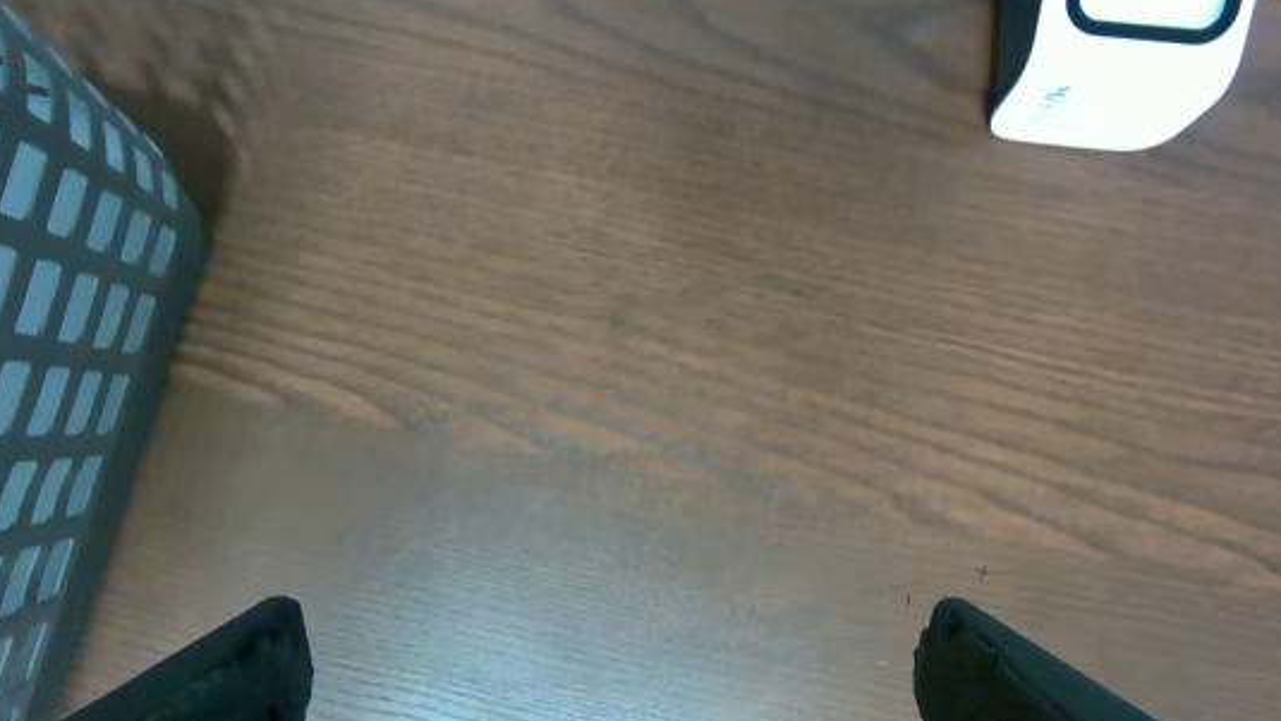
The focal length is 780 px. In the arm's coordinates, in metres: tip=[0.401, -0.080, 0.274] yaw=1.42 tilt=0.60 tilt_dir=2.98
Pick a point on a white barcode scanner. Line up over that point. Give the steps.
White barcode scanner: at (1128, 3)
Where the gripper would land: (605, 515)
Gap right in the image ≈ 0.222 m
Gap up in the image ≈ 0.221 m
Image right, in the arm's axes = (cos(yaw), sin(yaw)) = (cos(1.42), sin(1.42)) = (0.150, 0.989)
Image up, in the arm's axes = (-sin(yaw), cos(yaw)) = (-0.989, 0.150)
Move = gap right · image right + gap up · image up = 0.222 · (0.150, 0.989) + 0.221 · (-0.989, 0.150) = (-0.185, 0.253) m
Goal = tip + move = (0.401, -0.080) + (-0.185, 0.253) = (0.216, 0.173) m
Distance to move = √((-0.185)² + 0.253²) = 0.313 m
Lined up already (within 0.02 m)? 0.313 ≥ 0.02, so no
